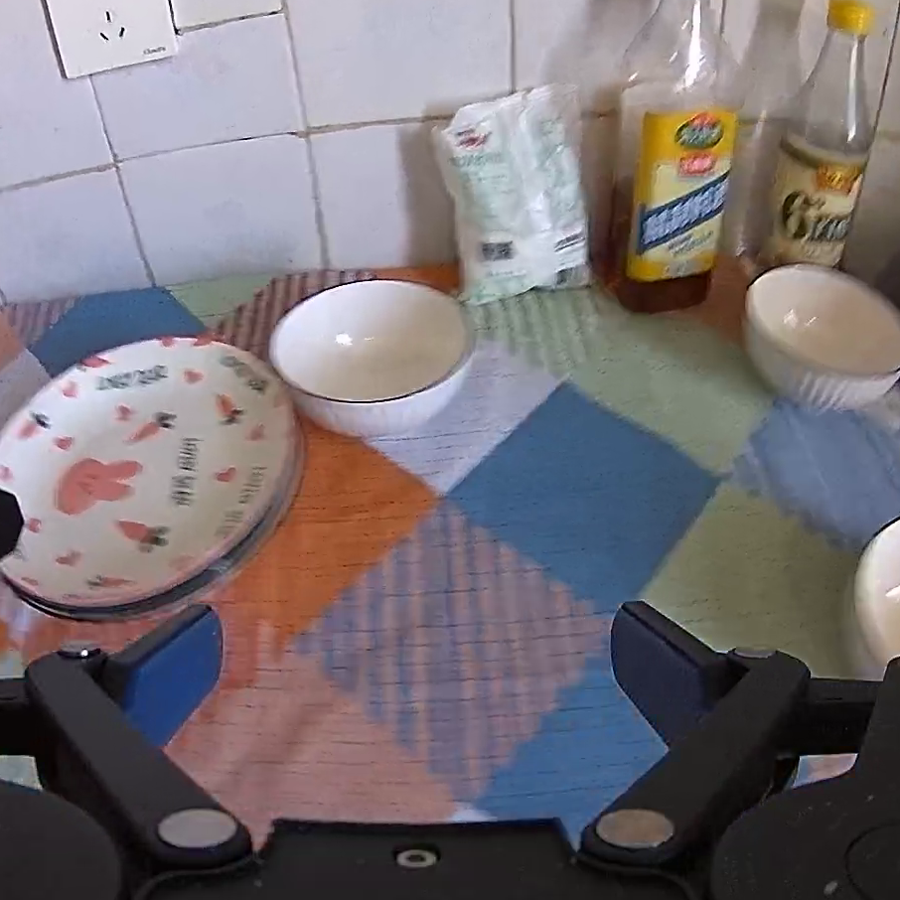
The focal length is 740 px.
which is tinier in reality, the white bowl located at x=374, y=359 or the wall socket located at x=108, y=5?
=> The wall socket
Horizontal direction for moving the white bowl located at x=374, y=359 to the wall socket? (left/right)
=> Left
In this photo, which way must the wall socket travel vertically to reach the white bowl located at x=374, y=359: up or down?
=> Down
